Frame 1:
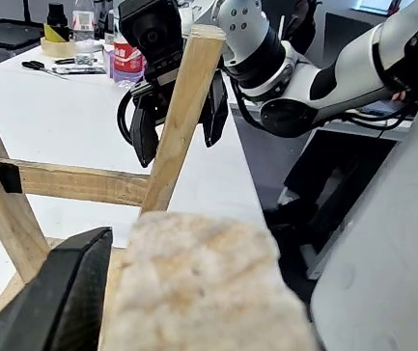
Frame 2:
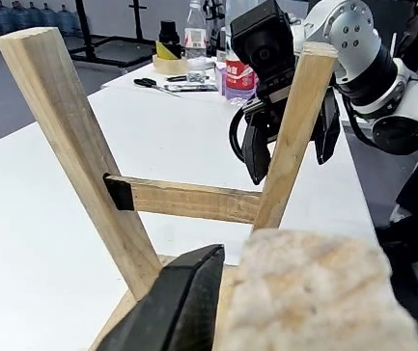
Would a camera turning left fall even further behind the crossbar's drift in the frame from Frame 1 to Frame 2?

yes

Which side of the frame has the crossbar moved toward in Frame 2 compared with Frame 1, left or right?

right

